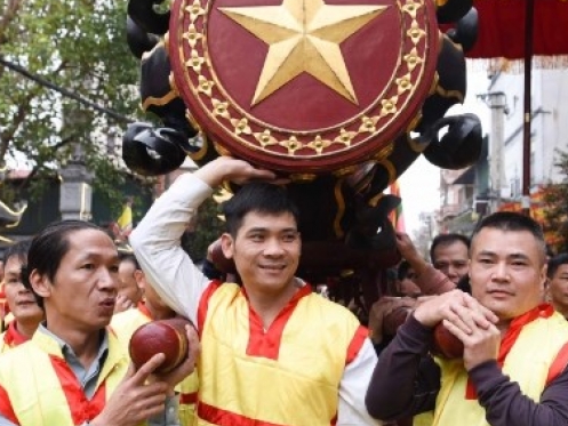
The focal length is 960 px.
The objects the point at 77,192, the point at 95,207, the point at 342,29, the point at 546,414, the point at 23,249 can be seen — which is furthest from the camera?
the point at 95,207

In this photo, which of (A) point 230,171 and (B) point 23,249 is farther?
(B) point 23,249

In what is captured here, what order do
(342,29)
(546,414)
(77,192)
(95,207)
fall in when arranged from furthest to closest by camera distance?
(95,207) → (77,192) → (342,29) → (546,414)

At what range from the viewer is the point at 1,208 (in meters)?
19.8

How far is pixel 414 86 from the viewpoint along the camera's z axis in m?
2.84

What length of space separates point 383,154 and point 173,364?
3.02ft

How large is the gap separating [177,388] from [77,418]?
376 mm

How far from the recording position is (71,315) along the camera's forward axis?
273cm

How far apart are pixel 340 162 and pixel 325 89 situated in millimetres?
227

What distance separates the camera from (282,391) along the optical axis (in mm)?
2674

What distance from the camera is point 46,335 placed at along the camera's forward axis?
273 centimetres

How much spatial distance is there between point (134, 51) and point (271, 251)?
0.94m

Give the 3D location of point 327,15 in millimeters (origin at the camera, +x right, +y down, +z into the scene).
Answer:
(131, -597, 2881)

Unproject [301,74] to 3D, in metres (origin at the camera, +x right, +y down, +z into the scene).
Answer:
(0.05, -0.41, 2.87)

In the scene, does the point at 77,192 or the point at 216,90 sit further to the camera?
the point at 77,192

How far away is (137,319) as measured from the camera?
4.41 metres

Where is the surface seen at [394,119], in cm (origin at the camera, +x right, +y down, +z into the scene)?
(33, -28, 282)

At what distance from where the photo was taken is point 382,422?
2.82 m

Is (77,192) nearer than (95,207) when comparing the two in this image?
Yes

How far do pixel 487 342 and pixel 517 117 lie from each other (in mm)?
44277

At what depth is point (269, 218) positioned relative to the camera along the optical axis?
2.77 metres

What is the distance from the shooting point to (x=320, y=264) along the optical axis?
341 centimetres

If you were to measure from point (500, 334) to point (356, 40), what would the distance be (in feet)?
3.17
